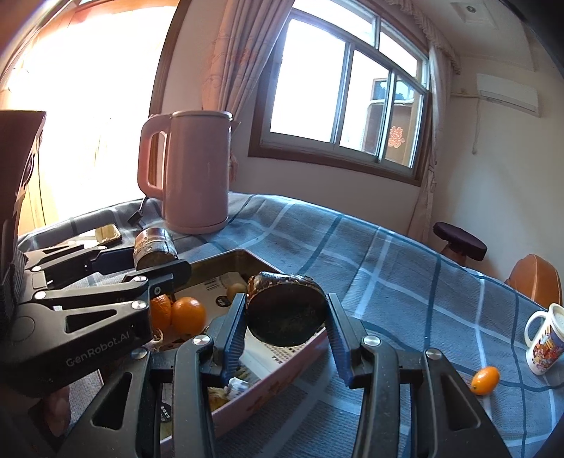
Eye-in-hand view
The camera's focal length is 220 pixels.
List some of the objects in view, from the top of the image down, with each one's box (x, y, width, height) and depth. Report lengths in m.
1. window: [249, 0, 180, 182]; 1.178 m
2. pink electric kettle: [138, 111, 94, 123]; 0.361 m
3. dark round stool: [433, 222, 54, 44]; 1.401 m
4. pink rectangular tray: [161, 249, 167, 208]; 0.099 m
5. small orange fruit: [171, 297, 35, 39]; 0.173 m

